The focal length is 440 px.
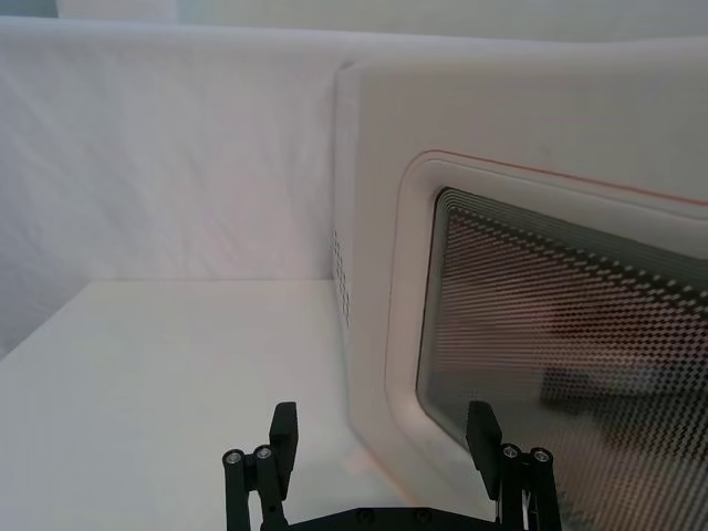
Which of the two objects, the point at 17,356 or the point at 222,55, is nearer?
the point at 17,356

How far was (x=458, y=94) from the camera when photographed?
0.160 metres

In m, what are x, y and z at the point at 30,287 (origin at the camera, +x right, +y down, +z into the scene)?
(-0.397, 0.026, 0.526)

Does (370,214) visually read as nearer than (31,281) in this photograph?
Yes

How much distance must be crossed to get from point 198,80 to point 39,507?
39.7 cm

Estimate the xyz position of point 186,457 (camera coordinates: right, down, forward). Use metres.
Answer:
(-0.122, 0.136, 0.309)

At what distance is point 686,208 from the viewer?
100 mm

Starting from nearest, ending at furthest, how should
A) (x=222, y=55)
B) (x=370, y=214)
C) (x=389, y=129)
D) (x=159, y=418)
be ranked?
(x=389, y=129) → (x=370, y=214) → (x=159, y=418) → (x=222, y=55)

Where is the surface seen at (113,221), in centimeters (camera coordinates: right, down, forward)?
(-28.5, -5.1, 50.8)

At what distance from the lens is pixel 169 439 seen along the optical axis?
1.055ft

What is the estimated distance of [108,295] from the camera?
50.3cm

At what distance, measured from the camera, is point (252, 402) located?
0.363m

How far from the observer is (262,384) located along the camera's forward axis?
1.260ft

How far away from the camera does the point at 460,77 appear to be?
6.22 inches

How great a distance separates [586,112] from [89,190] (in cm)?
52.5

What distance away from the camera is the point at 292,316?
488 mm

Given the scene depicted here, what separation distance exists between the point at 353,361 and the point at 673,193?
225 millimetres

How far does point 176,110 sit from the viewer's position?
470 millimetres

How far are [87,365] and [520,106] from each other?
411 millimetres

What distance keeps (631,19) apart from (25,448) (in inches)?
33.04

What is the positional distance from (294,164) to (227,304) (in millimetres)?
180

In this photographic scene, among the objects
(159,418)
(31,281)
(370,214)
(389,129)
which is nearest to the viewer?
(389,129)

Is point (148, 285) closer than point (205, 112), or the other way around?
point (205, 112)
